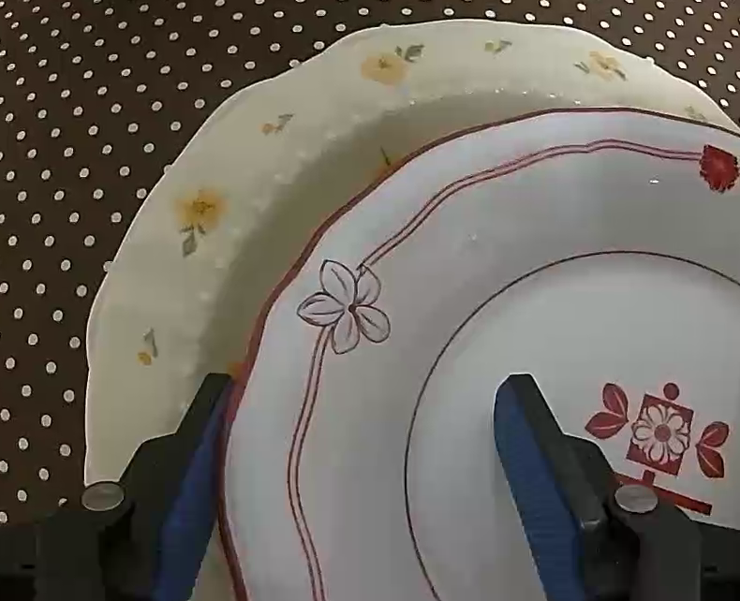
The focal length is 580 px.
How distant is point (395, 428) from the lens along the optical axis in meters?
0.12

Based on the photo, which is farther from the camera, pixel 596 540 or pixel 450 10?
pixel 450 10

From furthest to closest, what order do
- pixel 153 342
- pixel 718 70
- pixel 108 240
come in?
pixel 718 70 → pixel 108 240 → pixel 153 342

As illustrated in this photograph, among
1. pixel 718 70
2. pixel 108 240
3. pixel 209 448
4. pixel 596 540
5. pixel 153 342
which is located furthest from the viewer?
pixel 718 70

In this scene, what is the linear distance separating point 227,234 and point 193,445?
5.6 cm

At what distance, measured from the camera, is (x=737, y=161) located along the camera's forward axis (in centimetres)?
12.7

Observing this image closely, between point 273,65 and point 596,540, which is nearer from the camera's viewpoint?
point 596,540

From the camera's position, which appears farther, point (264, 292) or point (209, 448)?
point (264, 292)

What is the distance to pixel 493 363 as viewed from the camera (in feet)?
0.43

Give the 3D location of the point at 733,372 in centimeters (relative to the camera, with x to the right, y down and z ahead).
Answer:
(9.2, 2.1, 12.6)

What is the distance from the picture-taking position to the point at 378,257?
0.404 feet

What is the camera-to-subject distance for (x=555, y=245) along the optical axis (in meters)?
0.14

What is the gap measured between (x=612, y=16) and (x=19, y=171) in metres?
0.24

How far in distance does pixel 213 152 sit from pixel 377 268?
0.05m

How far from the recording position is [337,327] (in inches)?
4.64

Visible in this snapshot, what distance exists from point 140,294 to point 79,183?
79 mm

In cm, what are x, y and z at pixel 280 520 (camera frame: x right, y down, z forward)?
(-1.6, 4.1, 10.0)

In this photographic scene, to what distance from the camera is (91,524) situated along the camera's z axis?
7.2 centimetres

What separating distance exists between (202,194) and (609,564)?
0.379 feet

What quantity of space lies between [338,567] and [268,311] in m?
0.05

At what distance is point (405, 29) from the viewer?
5.81 inches

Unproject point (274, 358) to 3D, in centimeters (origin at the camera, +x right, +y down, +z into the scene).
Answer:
(-1.8, 1.1, 11.1)

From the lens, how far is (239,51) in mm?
192
